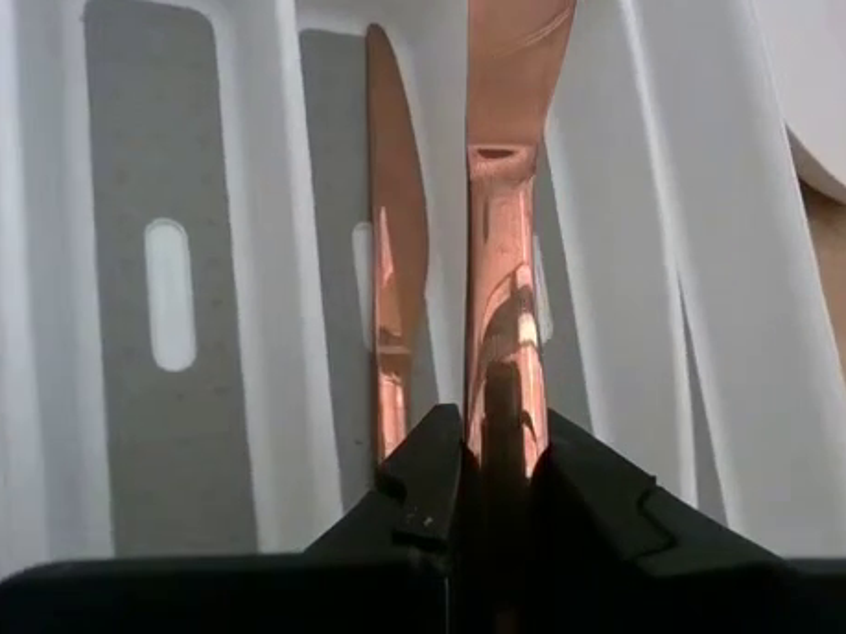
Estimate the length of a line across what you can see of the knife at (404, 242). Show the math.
Real size ≈ 1.7 cm
Edges: (374, 243), (426, 242)
Size in pixels = √((426 - 374)² + (243 - 242)²) = 52 px
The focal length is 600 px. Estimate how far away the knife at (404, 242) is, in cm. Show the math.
Distance from the camera = focal length × real size / size in pixels = 600 × 1.7 / 52 = 19.6 cm
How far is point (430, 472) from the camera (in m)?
0.077
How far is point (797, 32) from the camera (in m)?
0.331
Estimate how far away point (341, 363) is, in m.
0.184
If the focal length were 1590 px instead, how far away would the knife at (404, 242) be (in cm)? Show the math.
Distance from the camera = focal length × real size / size in pixels = 1590 × 1.7 / 52 = 52.0 cm
